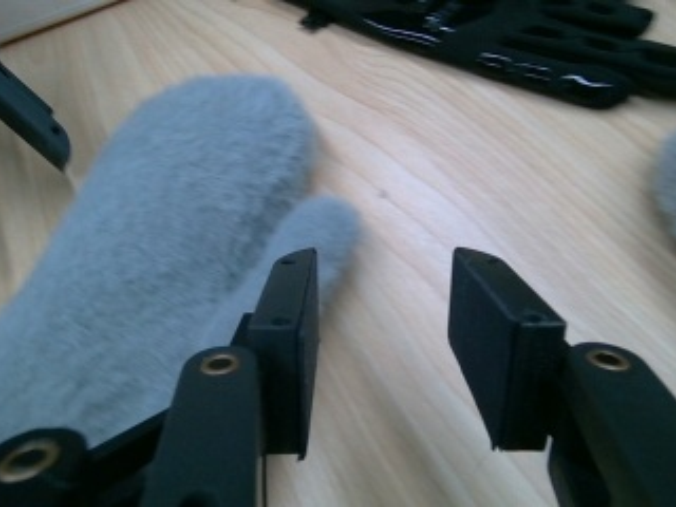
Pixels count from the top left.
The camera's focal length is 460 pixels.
The range from the camera to pixel (670, 98) is 19.0 cm.
Relative to the camera, pixel (482, 203) sits at a depth of 17.4 cm.
The camera sees pixel (391, 210) at a depth of 17.6 cm.
The estimated depth of pixel (170, 127) from the camera is 18.0 cm.
